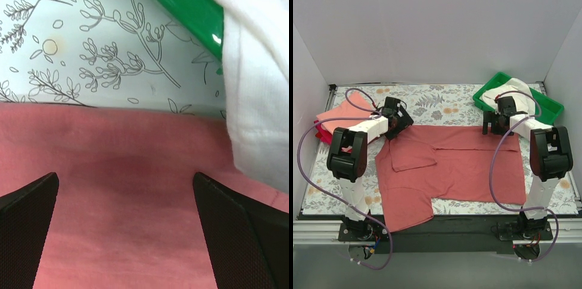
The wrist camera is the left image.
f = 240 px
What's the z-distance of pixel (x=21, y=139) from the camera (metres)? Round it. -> About 0.15 m.
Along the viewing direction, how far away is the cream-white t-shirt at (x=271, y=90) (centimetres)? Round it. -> About 8 cm from the camera.
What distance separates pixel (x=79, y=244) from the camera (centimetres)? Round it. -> It's 17 cm away.
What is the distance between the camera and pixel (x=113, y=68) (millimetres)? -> Roughly 140 mm from the viewpoint.
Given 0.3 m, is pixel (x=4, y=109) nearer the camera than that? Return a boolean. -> true
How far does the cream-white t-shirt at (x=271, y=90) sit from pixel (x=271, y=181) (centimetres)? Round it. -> Close to 3 cm.
